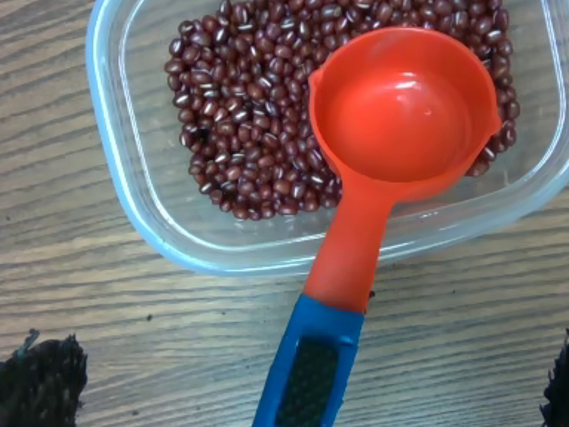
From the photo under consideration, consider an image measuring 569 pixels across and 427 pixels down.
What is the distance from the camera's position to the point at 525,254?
0.216m

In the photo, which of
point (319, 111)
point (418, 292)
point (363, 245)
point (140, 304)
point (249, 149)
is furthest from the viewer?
point (140, 304)

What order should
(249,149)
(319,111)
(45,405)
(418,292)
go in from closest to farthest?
1. (45,405)
2. (319,111)
3. (249,149)
4. (418,292)

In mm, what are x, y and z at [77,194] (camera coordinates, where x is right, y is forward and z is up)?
(-102, 247, 10)

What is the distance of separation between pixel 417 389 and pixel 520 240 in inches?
3.41

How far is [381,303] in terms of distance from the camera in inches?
9.02

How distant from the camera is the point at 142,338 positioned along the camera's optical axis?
0.825 feet

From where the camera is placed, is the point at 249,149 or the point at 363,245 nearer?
the point at 363,245

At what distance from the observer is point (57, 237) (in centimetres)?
25.2

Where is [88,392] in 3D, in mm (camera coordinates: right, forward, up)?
(-100, 260, -92)

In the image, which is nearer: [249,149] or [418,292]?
[249,149]

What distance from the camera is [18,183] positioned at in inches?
9.91

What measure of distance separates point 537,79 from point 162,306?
0.208 meters

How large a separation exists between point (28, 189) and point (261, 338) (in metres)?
0.139

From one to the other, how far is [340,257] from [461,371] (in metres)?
0.120

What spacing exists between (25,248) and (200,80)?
0.135 meters

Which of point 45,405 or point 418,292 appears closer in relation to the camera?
point 45,405

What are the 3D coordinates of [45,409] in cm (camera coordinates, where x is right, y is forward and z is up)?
(-4.1, 8.7, -3.3)

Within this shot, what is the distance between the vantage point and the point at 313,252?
0.160 m

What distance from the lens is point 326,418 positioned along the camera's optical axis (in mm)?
142

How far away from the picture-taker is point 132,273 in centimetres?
24.8

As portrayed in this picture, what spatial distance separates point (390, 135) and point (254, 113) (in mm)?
56

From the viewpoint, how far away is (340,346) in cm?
14.3
